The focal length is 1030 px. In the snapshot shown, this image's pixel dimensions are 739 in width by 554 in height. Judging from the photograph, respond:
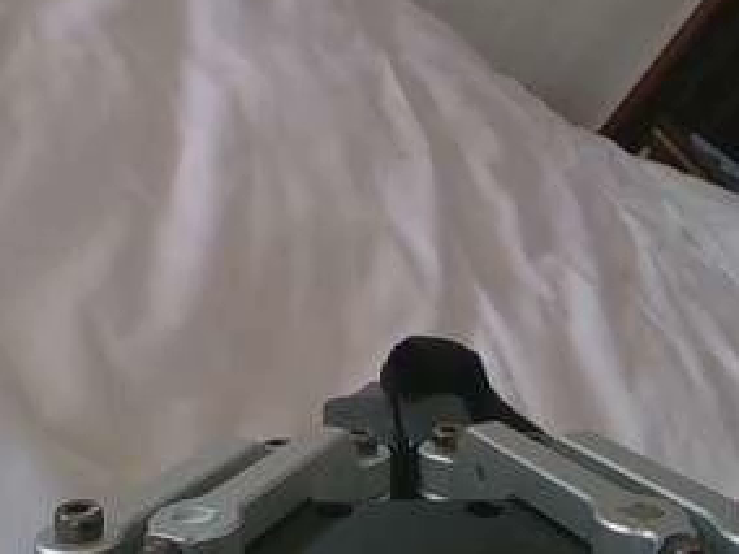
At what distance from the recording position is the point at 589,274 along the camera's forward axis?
0.85 metres

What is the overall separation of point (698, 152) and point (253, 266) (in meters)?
2.05

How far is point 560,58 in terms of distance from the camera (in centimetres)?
363.3

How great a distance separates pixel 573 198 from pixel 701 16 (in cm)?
272.5

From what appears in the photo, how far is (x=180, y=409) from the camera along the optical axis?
1.303 feet

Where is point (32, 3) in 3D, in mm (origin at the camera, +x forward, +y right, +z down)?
(590, -200, -162)

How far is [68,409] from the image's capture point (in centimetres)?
35.0

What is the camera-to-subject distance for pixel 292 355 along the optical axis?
0.48 metres

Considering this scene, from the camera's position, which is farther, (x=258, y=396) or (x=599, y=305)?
(x=599, y=305)

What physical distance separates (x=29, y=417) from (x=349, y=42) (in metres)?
0.72

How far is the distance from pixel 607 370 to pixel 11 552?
1.583ft

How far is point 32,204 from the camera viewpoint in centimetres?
42.5

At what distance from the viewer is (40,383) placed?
1.147 ft

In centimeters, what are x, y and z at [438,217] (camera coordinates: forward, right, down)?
(70.8, 4.7, -4.2)

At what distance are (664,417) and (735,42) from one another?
3.20 meters

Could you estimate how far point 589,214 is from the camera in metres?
1.08

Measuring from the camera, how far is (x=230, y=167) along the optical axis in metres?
0.57

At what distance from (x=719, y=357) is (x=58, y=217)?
2.291ft

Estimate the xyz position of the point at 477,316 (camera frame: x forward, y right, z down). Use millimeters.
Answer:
(622, 64, 22)
